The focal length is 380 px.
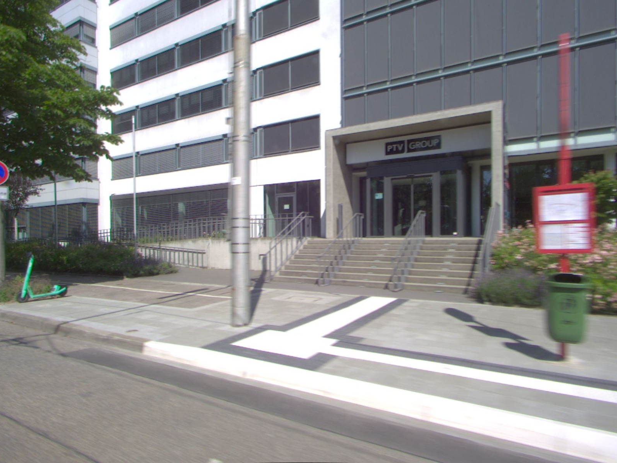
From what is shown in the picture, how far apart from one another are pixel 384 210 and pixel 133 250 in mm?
10850

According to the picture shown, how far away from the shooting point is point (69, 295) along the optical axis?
991cm

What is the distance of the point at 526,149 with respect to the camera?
45.7ft

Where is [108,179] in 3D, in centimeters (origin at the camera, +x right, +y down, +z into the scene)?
(-1494, -368, 2797)

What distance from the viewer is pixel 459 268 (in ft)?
33.1

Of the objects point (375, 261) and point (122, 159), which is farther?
point (122, 159)

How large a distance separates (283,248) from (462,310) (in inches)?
335

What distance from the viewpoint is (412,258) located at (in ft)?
35.8

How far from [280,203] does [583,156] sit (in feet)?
46.7

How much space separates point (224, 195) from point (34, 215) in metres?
19.7

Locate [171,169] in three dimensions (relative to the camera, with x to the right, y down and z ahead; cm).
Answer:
(-890, -382, 2441)

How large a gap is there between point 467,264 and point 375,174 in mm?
6645

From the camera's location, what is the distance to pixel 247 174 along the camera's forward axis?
6.24 meters

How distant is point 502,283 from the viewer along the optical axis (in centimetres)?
751

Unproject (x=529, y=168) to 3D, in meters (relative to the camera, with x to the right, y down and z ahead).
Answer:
(9.70, -2.63, 16.88)

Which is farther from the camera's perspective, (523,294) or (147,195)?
(147,195)

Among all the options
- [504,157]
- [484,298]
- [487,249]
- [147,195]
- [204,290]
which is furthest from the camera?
[147,195]

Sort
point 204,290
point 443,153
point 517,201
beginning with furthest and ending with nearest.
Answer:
point 517,201 → point 443,153 → point 204,290

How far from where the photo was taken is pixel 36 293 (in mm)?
9265

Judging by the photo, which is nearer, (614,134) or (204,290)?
(204,290)

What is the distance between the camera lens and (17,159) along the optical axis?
34.1 feet

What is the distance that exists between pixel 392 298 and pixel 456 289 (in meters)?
1.78

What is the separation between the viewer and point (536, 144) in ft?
45.2
